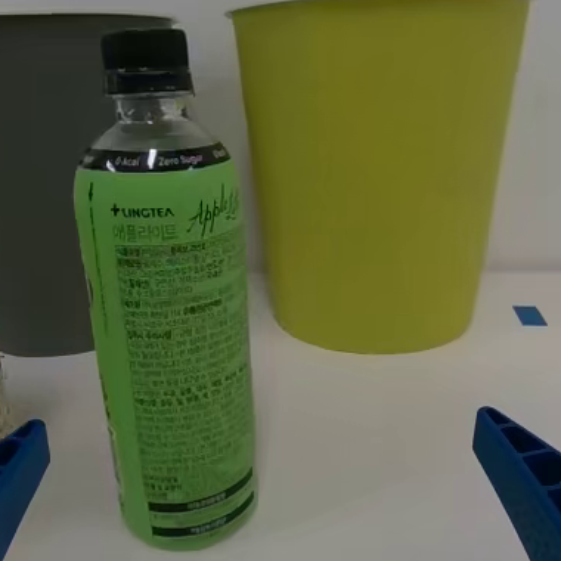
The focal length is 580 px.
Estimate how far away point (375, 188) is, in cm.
35.4
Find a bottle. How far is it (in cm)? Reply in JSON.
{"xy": [160, 220], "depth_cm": 19.5}
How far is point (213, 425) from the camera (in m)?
0.23
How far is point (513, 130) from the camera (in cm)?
49.5
